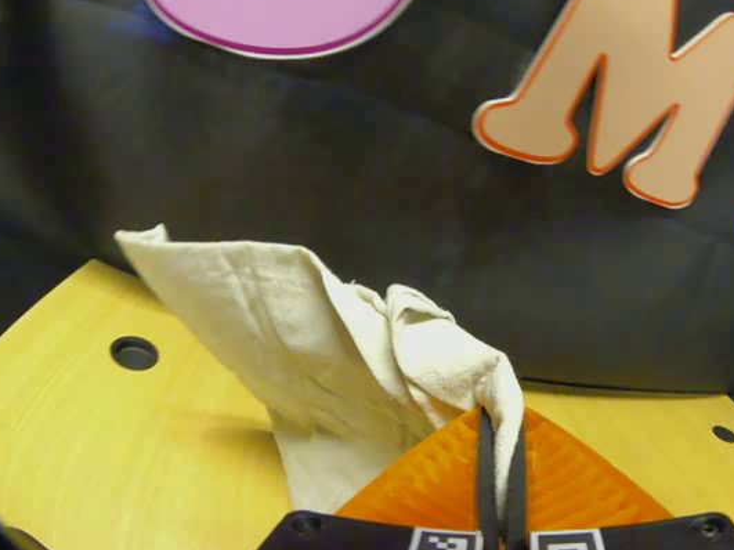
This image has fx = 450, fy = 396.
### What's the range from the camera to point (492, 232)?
16.1 in

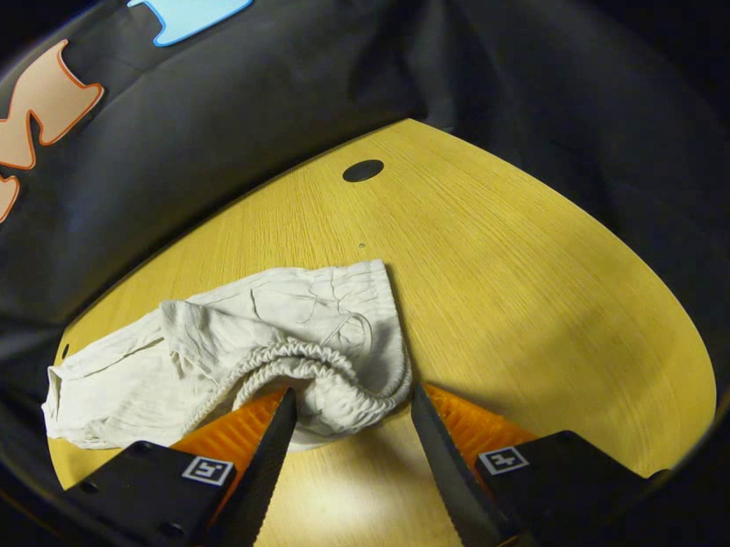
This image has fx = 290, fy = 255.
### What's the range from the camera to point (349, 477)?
4.7 in

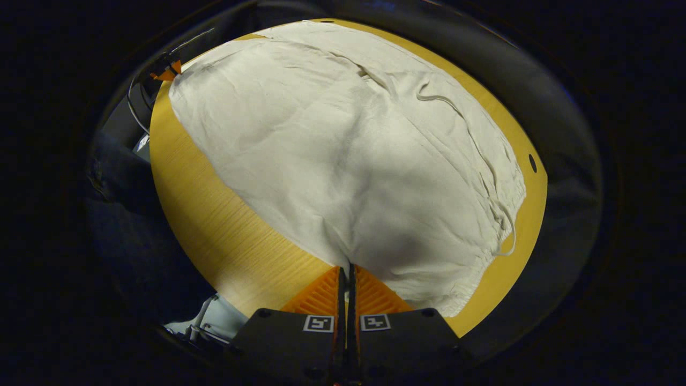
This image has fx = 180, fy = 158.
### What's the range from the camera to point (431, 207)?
5.4 in

